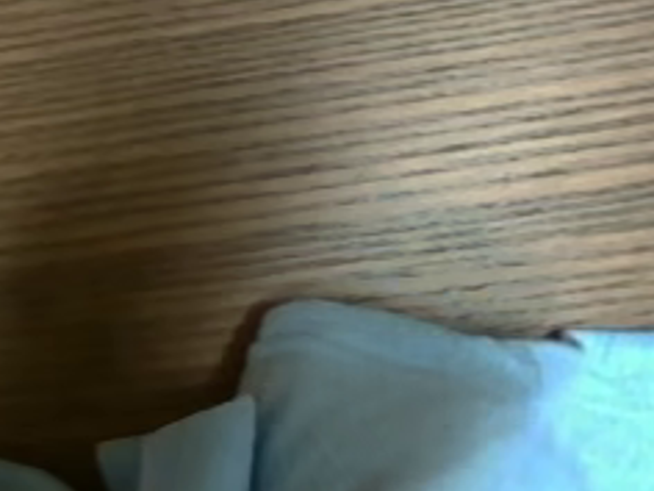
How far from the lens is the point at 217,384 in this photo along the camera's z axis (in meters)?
0.192

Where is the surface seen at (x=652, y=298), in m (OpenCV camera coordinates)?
(0.070, 0.012, 0.194)

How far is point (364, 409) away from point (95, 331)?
2.34 inches

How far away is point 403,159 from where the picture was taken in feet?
0.628

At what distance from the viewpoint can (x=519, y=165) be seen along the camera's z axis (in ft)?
0.631

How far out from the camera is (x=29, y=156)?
0.619 ft

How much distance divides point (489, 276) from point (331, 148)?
0.141 ft

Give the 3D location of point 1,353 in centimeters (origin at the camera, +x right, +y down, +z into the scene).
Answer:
(-7.0, 2.3, 19.0)

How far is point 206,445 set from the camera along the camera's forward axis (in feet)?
0.578

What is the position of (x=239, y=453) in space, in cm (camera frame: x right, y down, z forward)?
(-1.7, 4.1, 17.6)

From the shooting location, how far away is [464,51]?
0.627 ft

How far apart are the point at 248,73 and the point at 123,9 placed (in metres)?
0.029

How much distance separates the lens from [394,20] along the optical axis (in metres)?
0.190

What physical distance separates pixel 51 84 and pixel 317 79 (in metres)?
0.055

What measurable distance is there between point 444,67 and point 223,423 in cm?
8.6

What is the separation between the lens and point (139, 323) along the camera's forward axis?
19.1 cm

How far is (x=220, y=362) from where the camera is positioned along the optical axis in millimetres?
192
